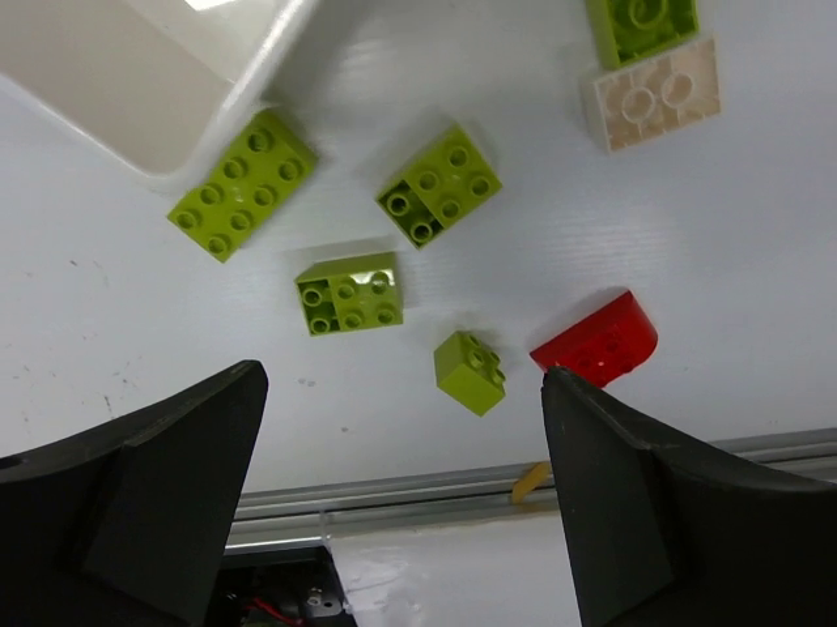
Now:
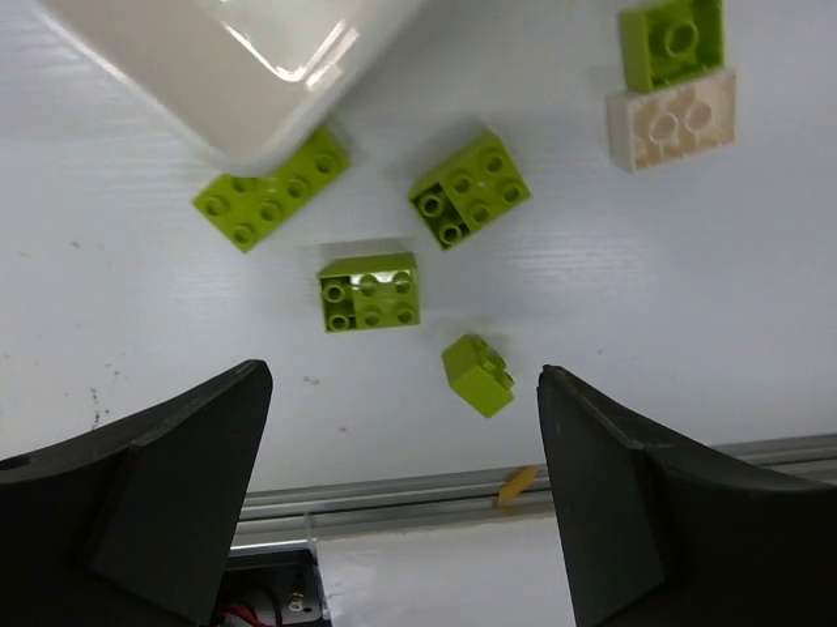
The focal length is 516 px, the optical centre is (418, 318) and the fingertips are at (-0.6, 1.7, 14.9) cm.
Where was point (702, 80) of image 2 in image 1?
[677, 49]
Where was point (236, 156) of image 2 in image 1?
[162, 173]
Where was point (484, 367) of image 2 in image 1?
[470, 365]
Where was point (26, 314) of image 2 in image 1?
[38, 329]
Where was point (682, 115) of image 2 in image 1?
[658, 89]
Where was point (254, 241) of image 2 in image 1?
[229, 250]
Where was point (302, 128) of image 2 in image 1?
[224, 134]
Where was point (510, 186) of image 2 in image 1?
[478, 178]
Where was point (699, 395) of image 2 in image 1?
[713, 385]
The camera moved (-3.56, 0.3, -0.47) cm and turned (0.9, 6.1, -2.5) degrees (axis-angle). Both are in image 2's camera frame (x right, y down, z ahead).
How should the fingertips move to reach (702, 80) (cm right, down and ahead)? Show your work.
Same point in image 1: (677, 49)
Lens distortion: small
Without the rotation = (677, 49) rotated by (-0.9, -6.1, 2.5) degrees = (620, 81)
Disparity in x = 620 - 702 = -82 px
Pixels from centre = 620 - 418 = 202 px
Depth = (focal length * move right - pixels from centre * move ahead) / disparity = (516 * (-3.56) - 202 * (-0.47)) / (-82) = (-1836.96 - (-94.94)) / (-82) = -1742.02 / (-82) = 21.2 cm
Right of the camera ≈ 11.8 cm
Down from the camera ≈ -10.0 cm
From the fingertips = (right, down, depth) - fingertips = (11.8, -10.0, 21.2) - (-0.6, 1.7, 14.9) = (12.4, -11.7, 6.3) cm
Between the fingers? no
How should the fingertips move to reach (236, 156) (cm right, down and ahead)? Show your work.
Same point in image 1: (162, 173)
Lens distortion: small
Without the rotation = (162, 173) rotated by (-0.9, -6.1, 2.5) degrees = (98, 160)
Disparity in x = 98 - 236 = -138 px
Pixels from centre = 98 - 418 = -320 px
Depth = (focal length * move right - pixels from centre * move ahead) / disparity = (516 * (-3.56) - (-320) * (-0.47)) / (-138) = (-1836.96 - 150.4) / (-138) = -1987.36 / (-138) = 14.4 cm
Right of the camera = (x - centre x) * depth / focal length = (236 - 418) * 14.4 / 516 = -5.1 cm
Down from the camera = (y - centre y) * depth / focal length = (156 - 318) * 14.4 / 516 = -4.5 cm
From the fingertips = (right, down, depth) - fingertips = (-5.1, -4.5, 14.4) - (-0.6, 1.7, 14.9) = (-4.5, -6.2, -0.5) cm
Between the fingers? no
